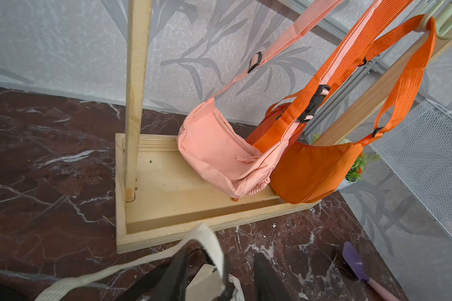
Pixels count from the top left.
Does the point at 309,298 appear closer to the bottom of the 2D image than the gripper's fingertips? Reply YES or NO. YES
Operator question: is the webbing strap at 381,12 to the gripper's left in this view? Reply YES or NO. NO
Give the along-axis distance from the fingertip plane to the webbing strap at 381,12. 0.282 metres
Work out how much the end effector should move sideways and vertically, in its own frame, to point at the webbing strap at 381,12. right: 0.249 metres, then up: 0.153 metres
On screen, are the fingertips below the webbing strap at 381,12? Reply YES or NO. YES
